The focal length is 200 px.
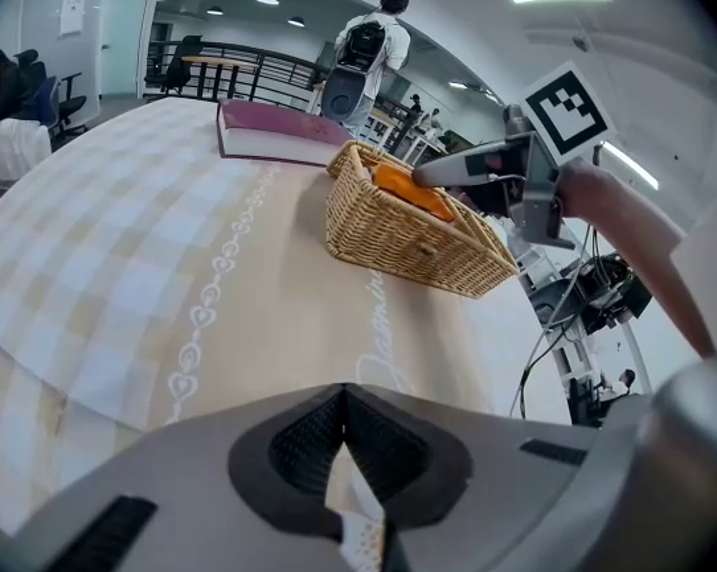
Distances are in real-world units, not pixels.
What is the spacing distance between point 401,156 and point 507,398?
3958 mm

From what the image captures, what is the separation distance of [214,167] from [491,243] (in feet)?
1.402

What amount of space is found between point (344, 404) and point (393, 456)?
39 mm

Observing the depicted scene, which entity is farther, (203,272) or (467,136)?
(467,136)

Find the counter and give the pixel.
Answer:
(122, 280)

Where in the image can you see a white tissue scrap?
[361, 531]

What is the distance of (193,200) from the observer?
17.1 centimetres

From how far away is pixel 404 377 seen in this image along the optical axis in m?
0.180

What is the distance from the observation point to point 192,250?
143 millimetres

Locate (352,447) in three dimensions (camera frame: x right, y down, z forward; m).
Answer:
(-0.002, 0.089, 0.092)

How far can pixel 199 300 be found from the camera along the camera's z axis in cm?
12.7

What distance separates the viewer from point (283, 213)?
226mm

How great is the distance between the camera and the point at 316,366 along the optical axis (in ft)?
0.482

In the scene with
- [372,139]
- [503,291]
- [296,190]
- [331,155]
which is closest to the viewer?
[296,190]

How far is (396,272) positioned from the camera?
257 mm

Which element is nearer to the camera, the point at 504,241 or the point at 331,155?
the point at 331,155

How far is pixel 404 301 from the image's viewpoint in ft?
0.792

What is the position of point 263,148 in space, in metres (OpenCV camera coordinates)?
(-0.147, -0.221, 0.262)

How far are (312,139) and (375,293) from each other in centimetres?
28.4
